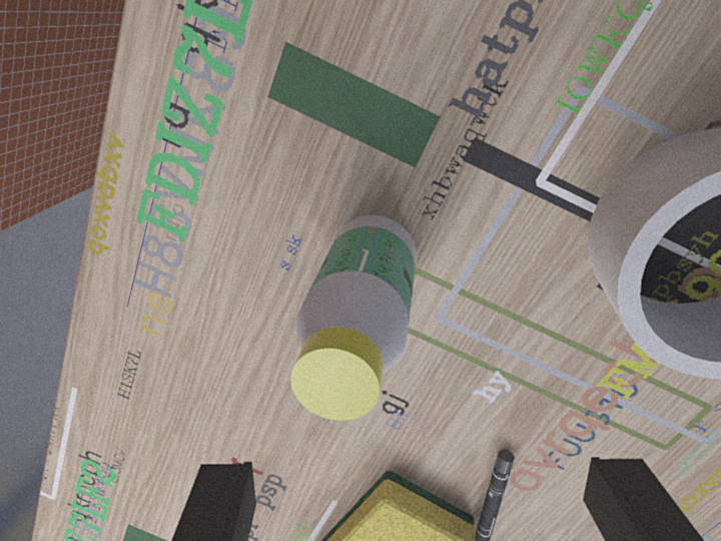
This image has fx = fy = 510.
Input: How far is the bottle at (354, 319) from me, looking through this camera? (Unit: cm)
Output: 18 cm
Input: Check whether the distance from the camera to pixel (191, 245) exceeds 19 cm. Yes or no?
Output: yes
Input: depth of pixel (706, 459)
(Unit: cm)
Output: 29 cm
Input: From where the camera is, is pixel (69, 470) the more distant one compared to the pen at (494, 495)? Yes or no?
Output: yes
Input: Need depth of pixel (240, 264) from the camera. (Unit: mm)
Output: 277 mm
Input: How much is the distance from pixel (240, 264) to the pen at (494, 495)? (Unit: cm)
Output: 21 cm
